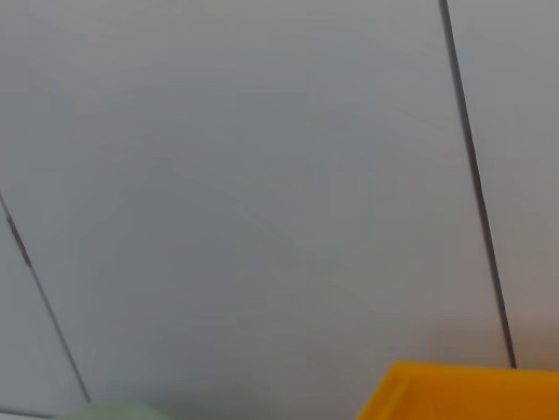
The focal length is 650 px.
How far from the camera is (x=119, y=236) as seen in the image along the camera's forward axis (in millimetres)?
513

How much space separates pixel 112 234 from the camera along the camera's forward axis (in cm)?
51.6

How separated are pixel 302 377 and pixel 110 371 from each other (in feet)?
0.653

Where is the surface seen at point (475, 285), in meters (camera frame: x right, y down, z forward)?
(0.119, 0.046, 0.392)

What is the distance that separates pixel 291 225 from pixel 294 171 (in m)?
0.039

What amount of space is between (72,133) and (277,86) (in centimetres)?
17.9

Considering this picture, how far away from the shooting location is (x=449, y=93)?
0.355 metres

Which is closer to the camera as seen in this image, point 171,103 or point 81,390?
point 171,103

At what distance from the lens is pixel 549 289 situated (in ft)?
1.229

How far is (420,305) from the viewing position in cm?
41.5

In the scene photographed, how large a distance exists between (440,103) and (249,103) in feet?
0.393

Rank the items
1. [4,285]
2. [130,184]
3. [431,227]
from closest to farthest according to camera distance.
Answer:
1. [431,227]
2. [130,184]
3. [4,285]

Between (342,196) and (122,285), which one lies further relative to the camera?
(122,285)

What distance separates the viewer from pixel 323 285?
17.32 inches

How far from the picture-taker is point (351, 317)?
44.0 centimetres

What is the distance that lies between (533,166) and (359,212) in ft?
0.353

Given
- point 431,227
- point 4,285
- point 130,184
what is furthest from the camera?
point 4,285

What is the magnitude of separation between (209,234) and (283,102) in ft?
0.393

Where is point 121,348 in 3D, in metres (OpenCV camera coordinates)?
(-0.135, 0.118, 0.569)

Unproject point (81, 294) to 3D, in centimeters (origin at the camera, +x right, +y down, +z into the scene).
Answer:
(-16.7, 7.2, 56.6)

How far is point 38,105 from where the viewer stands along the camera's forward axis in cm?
49.9

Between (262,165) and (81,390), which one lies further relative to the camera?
(81,390)

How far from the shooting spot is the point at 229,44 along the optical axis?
0.402 m
